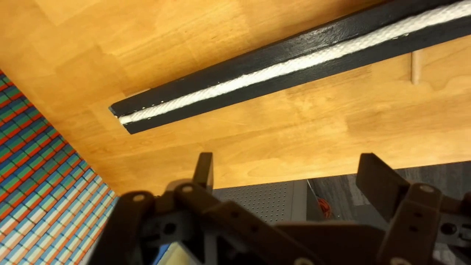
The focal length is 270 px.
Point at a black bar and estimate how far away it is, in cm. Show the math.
Position in the image: (220, 74)
Edges: (285, 39), (299, 84)
Size in the image = √((299 - 285)² + (84 - 39)²) = 47 px
Physical size ≈ 6.7 cm
Distance = focal length · physical size / size in the image = 270 · 6.7 / 47 = 38.5 cm
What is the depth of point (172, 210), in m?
0.111
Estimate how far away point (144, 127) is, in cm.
50.9
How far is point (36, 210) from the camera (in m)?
0.600
